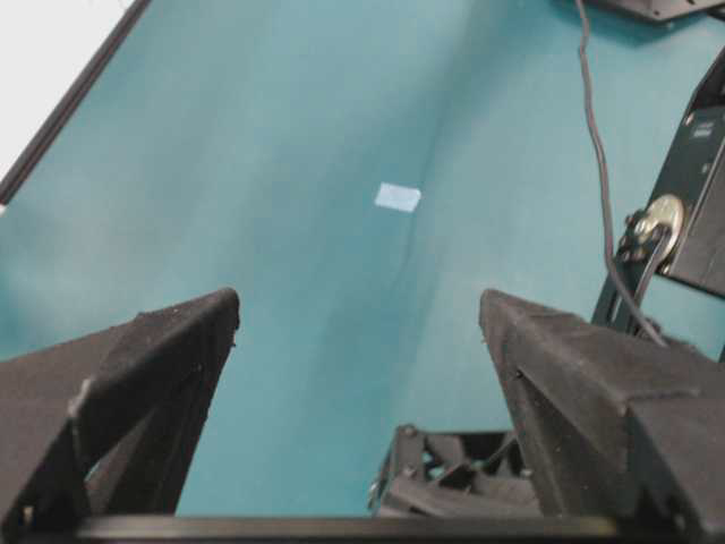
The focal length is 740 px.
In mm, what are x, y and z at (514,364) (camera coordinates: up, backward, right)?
(-15, -132, 28)

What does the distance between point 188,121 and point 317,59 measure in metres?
0.109

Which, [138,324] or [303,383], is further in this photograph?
[303,383]

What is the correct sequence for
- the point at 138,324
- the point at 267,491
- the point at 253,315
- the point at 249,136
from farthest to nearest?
the point at 249,136 → the point at 253,315 → the point at 267,491 → the point at 138,324

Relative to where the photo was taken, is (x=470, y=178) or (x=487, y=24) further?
(x=487, y=24)

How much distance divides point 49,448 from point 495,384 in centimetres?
37.5

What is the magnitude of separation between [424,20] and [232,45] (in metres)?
0.151

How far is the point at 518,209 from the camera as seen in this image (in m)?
0.495

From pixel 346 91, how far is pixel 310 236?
0.124 metres

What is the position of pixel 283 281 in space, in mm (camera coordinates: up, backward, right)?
(1, -439, -44)

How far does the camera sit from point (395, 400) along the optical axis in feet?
1.363

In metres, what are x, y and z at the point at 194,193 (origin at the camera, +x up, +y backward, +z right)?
(0.056, -0.458, -0.101)

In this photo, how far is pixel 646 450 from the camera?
0.264ft

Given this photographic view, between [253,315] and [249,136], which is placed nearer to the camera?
[253,315]

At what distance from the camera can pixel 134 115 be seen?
477mm

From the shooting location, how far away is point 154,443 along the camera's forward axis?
0.118m

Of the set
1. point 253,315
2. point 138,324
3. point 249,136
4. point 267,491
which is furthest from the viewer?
point 249,136

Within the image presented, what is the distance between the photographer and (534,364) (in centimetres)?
11.8

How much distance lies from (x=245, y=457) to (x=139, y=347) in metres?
0.294

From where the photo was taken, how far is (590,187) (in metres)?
0.515

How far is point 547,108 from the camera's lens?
54.4 centimetres

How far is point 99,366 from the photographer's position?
0.094 meters
